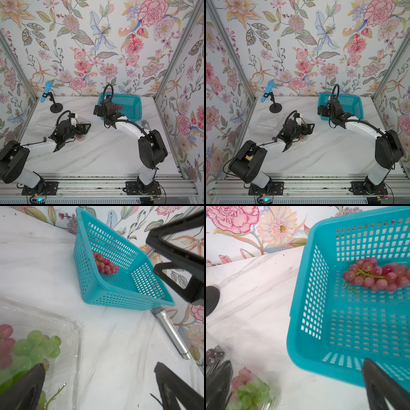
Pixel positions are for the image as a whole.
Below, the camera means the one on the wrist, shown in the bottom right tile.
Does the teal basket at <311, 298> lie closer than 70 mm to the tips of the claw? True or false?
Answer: false
